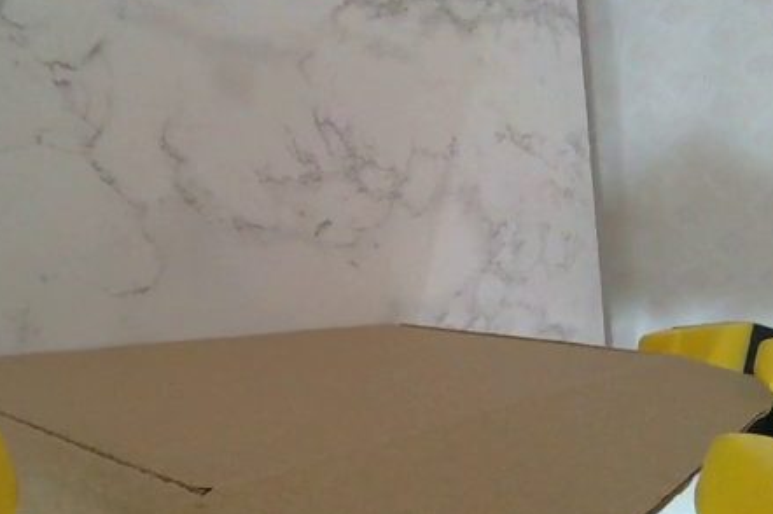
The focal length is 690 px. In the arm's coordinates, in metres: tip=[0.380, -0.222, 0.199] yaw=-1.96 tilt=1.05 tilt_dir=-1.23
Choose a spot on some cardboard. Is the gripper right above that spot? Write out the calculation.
Cardboard: pixel (361, 500)
Where the gripper would land: (36, 409)
Gap right in the picture ≈ 0.019 m
Gap up in the picture ≈ -0.010 m
Picture right, in the arm's axes = (cos(yaw), sin(yaw)) = (cos(-1.96), sin(-1.96)) = (-0.379, -0.925)
Picture up, in the arm's axes = (-sin(yaw), cos(yaw)) = (0.925, -0.379)
Move = gap right × picture right + gap up × picture up = 0.019 × (-0.379, -0.925) + (-0.010) × (0.925, -0.379) = (-0.016, -0.014) m
Target = tip + move = (0.380, -0.222) + (-0.016, -0.014) = (0.364, -0.236) m
Distance to move = √((-0.016)² + (-0.014)²) = 0.021 m
Lined up (within 0.02 m)? 0.021 ≥ 0.02, so no
